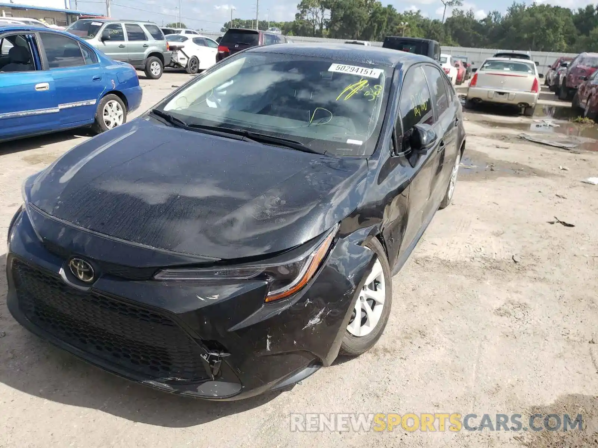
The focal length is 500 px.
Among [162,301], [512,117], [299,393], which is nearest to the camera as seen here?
[162,301]

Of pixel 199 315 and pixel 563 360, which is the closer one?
pixel 199 315

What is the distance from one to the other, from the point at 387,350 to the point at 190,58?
1735 centimetres

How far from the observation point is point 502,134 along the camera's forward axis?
10781 millimetres

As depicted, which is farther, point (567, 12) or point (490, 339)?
point (567, 12)

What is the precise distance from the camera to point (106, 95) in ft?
23.8

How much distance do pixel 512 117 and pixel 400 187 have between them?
12.2 metres

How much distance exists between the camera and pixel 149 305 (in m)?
2.05

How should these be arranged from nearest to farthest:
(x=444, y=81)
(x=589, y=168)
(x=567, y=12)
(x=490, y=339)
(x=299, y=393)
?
(x=299, y=393) < (x=490, y=339) < (x=444, y=81) < (x=589, y=168) < (x=567, y=12)

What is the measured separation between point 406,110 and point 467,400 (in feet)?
6.32

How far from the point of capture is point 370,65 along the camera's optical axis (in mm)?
3555

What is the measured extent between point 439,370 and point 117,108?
20.9 feet

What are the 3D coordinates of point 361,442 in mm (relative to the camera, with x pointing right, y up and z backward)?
(299, -1053, -2385)

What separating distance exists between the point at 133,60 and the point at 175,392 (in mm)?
14514

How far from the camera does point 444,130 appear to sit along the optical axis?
439 cm

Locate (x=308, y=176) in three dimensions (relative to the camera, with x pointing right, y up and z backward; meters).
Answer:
(0.05, 0.26, -2.67)

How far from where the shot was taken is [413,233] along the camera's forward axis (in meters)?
3.72

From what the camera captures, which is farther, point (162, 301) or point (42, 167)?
point (42, 167)

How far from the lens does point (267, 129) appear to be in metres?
3.19

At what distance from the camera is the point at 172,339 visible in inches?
84.4

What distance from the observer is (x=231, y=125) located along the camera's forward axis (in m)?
3.24

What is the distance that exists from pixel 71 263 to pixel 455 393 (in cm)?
211

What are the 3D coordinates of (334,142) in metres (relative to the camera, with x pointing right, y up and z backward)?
(0.22, 0.51, -3.07)
